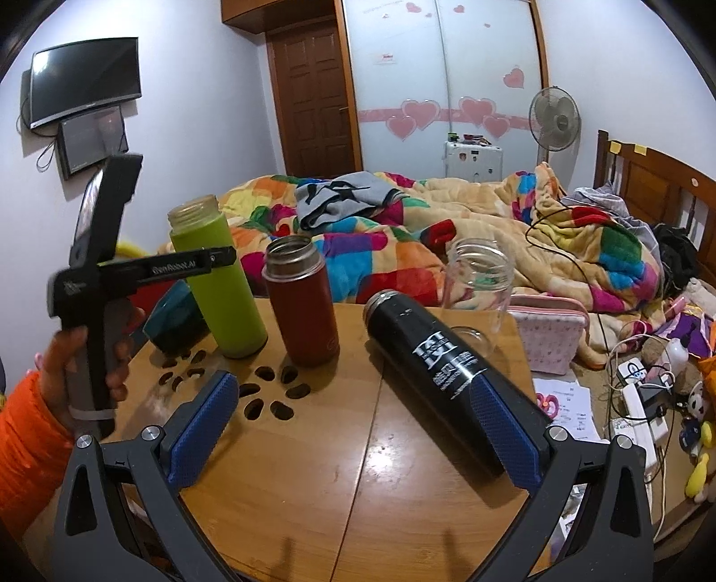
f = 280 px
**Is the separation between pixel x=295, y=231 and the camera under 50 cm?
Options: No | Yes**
No

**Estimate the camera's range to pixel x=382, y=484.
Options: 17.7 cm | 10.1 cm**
17.7 cm

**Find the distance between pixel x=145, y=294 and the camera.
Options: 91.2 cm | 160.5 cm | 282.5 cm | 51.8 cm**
51.8 cm

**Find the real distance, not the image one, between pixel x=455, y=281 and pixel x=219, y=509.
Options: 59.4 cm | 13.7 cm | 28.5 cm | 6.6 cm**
28.5 cm

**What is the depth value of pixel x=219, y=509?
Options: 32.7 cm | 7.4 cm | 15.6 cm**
15.6 cm

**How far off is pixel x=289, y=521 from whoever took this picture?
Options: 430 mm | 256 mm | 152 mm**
152 mm

